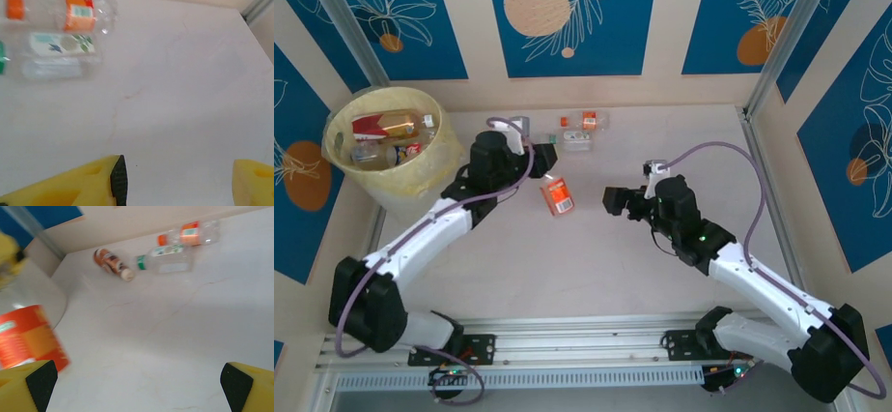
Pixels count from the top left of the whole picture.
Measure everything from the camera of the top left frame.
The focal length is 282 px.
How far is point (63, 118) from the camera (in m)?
0.357
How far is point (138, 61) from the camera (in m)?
0.484
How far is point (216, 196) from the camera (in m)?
0.409
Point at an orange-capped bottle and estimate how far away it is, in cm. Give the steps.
Location: (66, 11)
Opposite edges: (7, 6), (116, 15)
Size in pixels = sqrt((116 - 7)^2 + (15 - 6)^2) = 109 px
Actual size: about 15.3 cm
Depth = focal length * actual size / size in pixels = 282 * 15.3 / 109 = 39.6 cm
